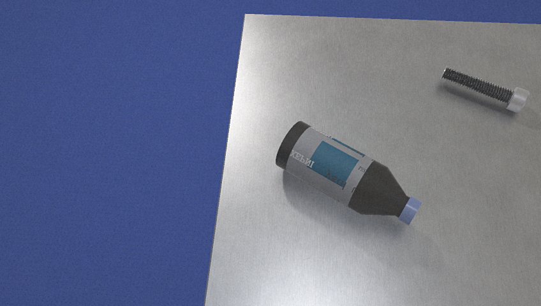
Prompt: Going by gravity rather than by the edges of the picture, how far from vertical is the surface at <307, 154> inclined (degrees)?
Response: 58

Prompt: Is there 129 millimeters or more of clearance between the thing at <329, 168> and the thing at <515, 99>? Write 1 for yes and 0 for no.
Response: 1

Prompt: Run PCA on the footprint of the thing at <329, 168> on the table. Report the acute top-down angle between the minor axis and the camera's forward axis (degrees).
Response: 34

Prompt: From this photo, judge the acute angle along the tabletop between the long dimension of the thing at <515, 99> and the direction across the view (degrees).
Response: 30

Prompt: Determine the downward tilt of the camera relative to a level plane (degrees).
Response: 58

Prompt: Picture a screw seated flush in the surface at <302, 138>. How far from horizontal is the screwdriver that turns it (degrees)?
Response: 85

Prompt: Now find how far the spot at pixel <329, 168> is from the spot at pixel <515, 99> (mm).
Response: 279

